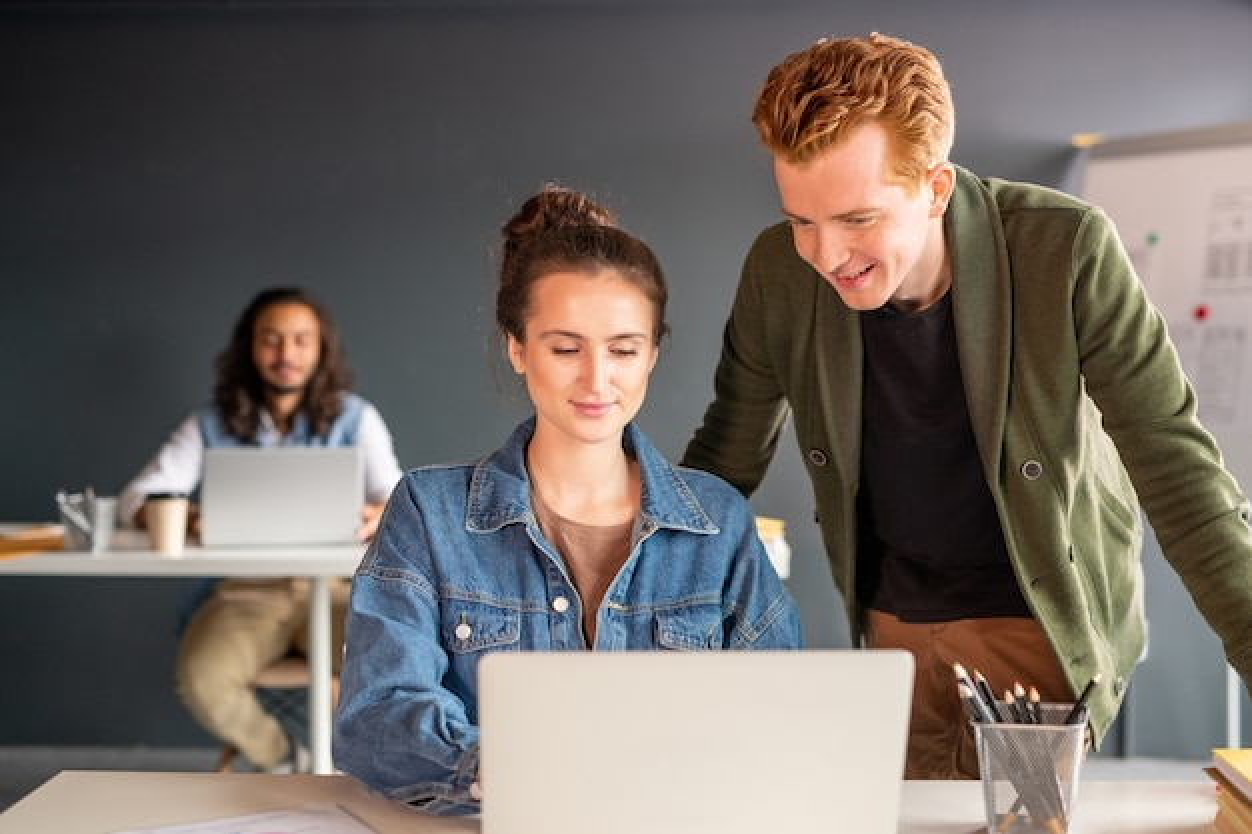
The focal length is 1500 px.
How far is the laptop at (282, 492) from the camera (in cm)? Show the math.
Edge pixels: (199, 494), (364, 494)
Actual span across the view ~ 36.7 cm
Span in pixels = 364 - 199 = 165 px
Depth = focal length * actual span / span in pixels = 1500 * 36.7 / 165 = 333.6 cm
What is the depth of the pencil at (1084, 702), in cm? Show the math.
Edge pixels: (1100, 676), (1070, 725)
Actual span across the view ~ 4.9 cm
Span in pixels = sqrt((1100 - 1070)**2 + (725 - 676)**2) = 57 px
Depth = focal length * actual span / span in pixels = 1500 * 4.9 / 57 = 128.9 cm
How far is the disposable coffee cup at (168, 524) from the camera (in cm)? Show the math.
Edge pixels: (166, 493), (166, 555)
Actual span across the view ~ 13.5 cm
Span in pixels = 555 - 493 = 62 px
Depth = focal length * actual span / span in pixels = 1500 * 13.5 / 62 = 326.6 cm
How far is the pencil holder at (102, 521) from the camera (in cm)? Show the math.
Edge pixels: (106, 496), (102, 552)
Actual span across the view ~ 12.4 cm
Span in pixels = sqrt((106 - 102)**2 + (552 - 496)**2) = 56 px
Depth = focal length * actual span / span in pixels = 1500 * 12.4 / 56 = 332.1 cm
